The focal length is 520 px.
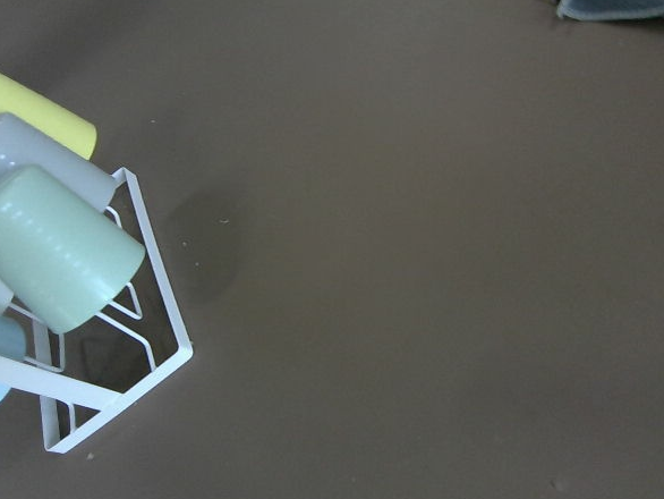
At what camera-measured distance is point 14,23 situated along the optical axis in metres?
0.87

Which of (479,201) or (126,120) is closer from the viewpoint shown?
(479,201)

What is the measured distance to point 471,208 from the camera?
33.8 centimetres

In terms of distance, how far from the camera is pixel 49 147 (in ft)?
1.14

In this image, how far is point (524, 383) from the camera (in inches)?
10.95

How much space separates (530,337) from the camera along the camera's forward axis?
287mm

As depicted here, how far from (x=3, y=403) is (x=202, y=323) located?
20.8 cm

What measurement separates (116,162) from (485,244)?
15.64 inches

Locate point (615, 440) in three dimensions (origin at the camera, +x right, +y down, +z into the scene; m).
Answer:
(0.136, 0.091, 0.249)

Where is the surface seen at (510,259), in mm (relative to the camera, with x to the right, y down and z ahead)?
(107, 6, 312)

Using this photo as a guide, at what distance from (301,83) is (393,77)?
0.09 m

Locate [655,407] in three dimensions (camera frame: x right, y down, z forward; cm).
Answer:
(15.4, 7.5, 24.8)

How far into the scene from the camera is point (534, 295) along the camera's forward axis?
296 millimetres

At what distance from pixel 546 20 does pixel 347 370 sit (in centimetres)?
28.9

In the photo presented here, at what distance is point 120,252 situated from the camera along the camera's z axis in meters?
0.32

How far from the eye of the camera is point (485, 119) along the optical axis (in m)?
0.36

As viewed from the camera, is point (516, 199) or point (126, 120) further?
point (126, 120)

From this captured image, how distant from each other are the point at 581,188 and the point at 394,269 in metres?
0.12

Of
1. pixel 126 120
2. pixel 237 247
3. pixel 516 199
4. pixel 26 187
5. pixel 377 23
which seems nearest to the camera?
pixel 26 187

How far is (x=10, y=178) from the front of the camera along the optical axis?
0.29m

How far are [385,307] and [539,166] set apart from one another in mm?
133

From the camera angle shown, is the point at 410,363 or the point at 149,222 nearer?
the point at 410,363

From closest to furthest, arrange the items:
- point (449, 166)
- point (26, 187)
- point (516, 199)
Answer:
point (26, 187) → point (516, 199) → point (449, 166)
